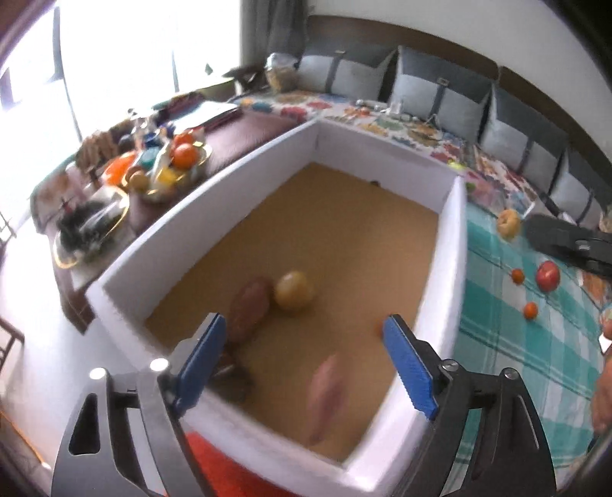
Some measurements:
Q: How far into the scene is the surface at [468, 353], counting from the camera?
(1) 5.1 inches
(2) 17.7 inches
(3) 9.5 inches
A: 3
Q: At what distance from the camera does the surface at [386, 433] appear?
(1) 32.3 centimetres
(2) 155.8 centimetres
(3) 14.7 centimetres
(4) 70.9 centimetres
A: 3
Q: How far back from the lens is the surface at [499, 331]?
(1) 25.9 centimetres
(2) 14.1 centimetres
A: 1
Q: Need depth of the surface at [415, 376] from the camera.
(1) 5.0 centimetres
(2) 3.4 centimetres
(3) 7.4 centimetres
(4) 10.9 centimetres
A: 3
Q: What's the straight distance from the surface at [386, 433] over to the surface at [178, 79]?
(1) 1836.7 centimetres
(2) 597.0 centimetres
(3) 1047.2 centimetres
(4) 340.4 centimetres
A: 4
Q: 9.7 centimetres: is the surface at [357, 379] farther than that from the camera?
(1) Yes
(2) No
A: 1
